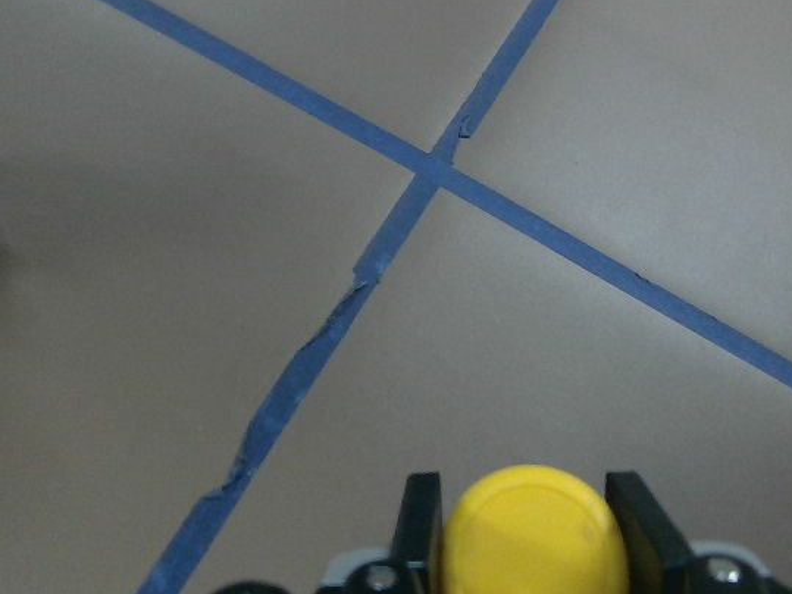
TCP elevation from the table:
2.6 inches
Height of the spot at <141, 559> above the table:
0.0 inches
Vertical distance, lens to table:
9.0 inches
